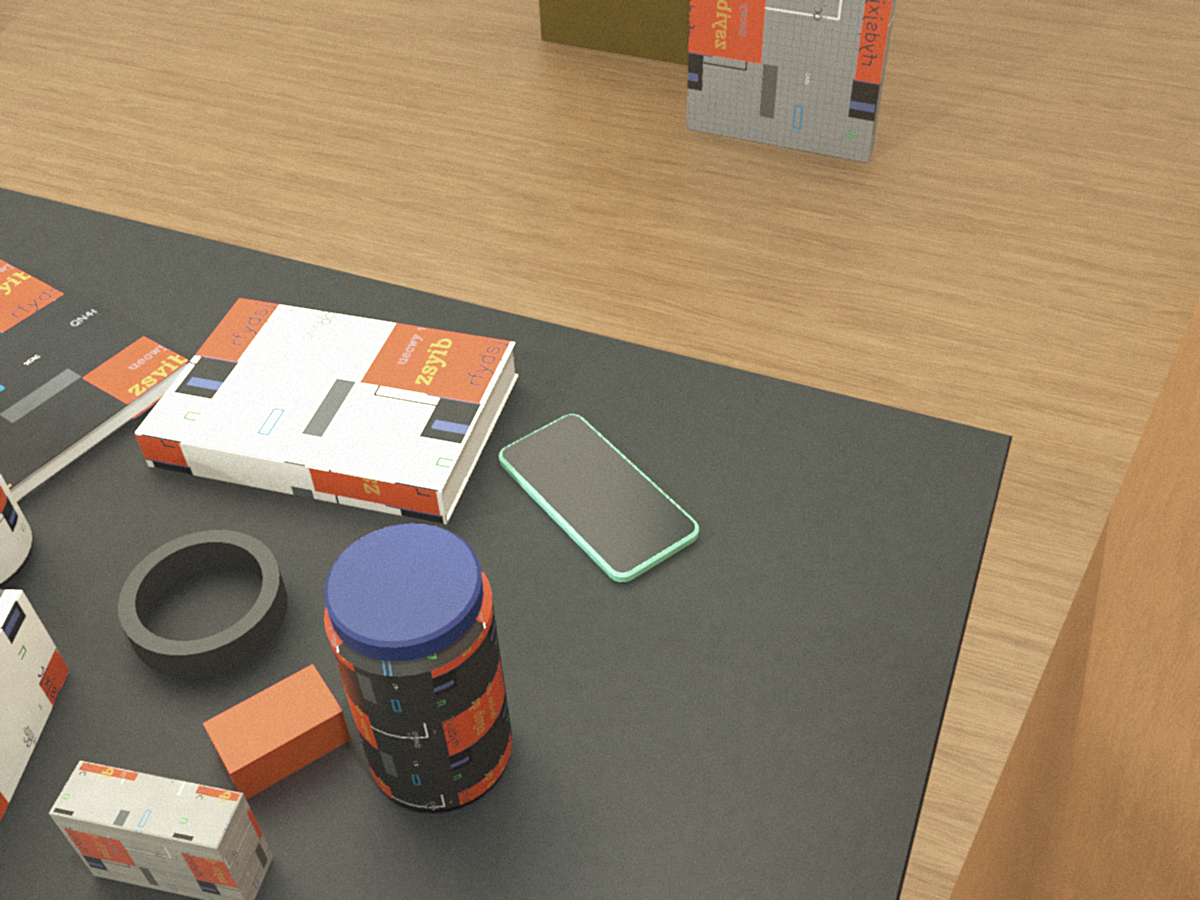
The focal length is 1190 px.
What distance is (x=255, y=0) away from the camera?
3.250 meters

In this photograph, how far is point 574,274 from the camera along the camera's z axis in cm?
233.8

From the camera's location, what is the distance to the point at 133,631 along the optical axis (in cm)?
69.9

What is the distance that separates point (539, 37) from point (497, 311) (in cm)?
231.5

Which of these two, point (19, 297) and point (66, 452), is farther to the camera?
point (19, 297)

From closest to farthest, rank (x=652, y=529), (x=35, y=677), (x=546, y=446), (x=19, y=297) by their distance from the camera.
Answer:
(x=35, y=677) < (x=652, y=529) < (x=546, y=446) < (x=19, y=297)

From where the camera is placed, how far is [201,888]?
1.958 feet

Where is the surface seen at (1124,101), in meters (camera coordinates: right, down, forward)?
(1.213, -0.806, 2.749)

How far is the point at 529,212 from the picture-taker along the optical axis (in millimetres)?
2494

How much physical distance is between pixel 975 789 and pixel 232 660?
1136 millimetres

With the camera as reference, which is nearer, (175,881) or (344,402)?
(175,881)

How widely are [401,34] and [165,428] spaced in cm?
252.0

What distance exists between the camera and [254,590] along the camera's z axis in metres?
0.749

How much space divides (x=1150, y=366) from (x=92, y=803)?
198.2 centimetres

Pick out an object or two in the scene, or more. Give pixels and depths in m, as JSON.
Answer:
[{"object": "phone", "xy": [599, 497], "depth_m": 0.786}, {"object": "jar", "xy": [420, 663], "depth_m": 0.546}]

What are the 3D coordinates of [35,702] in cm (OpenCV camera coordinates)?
(-31.9, 14.3, 67.3)

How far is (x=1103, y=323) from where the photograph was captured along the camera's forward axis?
219.0cm

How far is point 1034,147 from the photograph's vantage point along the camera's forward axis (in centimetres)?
262.0
